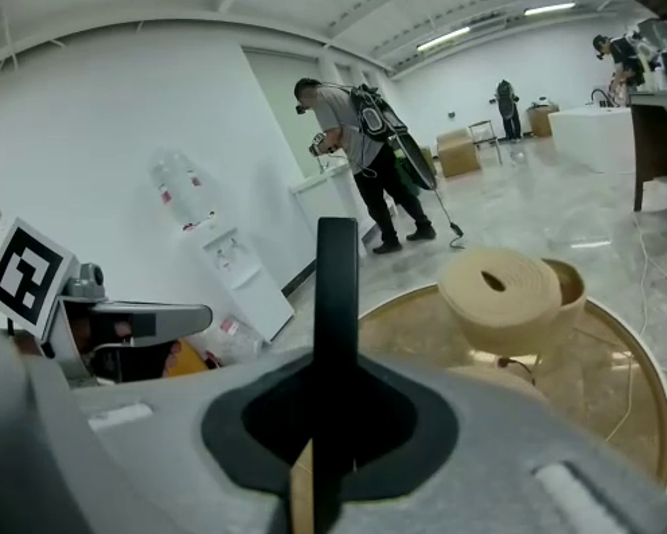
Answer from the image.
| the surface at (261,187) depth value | 5.3 ft |
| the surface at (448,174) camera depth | 9.6 ft |
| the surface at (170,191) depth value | 3.1 ft |
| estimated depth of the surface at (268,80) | 5.5 ft |
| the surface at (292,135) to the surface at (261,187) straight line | 2.7 ft |
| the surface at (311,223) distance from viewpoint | 6.4 ft |
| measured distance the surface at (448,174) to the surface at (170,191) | 12.0 ft |
